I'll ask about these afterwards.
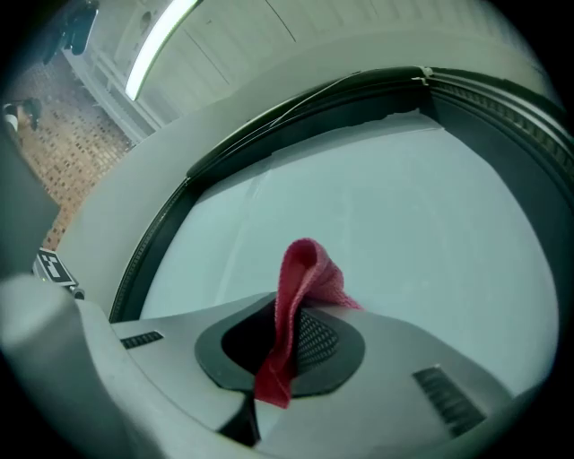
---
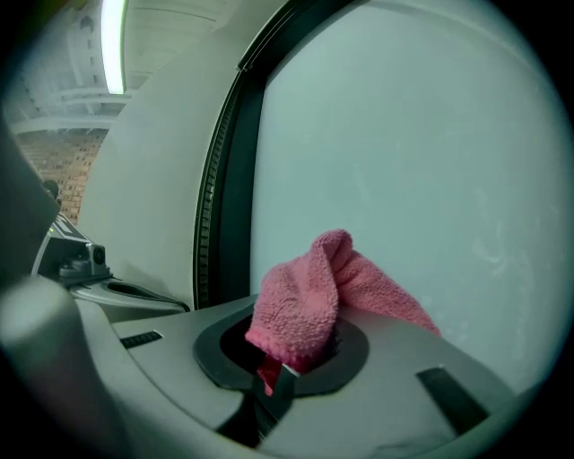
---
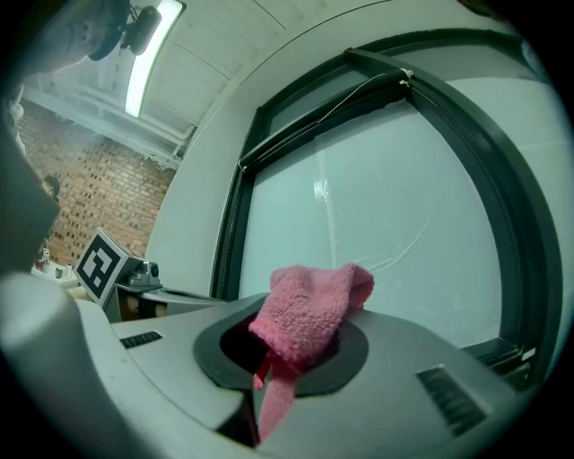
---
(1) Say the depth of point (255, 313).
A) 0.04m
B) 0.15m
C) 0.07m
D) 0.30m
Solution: C
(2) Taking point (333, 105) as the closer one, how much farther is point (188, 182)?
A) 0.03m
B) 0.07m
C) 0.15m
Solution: C
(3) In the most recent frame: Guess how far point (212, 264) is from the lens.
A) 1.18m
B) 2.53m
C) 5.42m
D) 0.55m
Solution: D
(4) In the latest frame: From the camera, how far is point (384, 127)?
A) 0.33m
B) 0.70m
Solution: A
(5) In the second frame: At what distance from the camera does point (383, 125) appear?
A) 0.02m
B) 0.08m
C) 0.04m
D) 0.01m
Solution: B
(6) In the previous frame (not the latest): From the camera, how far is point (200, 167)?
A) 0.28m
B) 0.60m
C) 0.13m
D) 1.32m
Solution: A
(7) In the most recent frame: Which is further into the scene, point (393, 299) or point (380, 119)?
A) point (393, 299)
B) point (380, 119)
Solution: B
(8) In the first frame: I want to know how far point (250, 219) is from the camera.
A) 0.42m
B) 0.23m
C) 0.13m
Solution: B
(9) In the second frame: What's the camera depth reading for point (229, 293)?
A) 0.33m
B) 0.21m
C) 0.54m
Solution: B
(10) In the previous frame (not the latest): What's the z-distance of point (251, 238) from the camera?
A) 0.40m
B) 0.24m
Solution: B
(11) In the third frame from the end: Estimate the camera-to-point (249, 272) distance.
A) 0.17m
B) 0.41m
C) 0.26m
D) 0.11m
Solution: A
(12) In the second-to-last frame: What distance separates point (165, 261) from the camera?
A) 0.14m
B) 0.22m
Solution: B
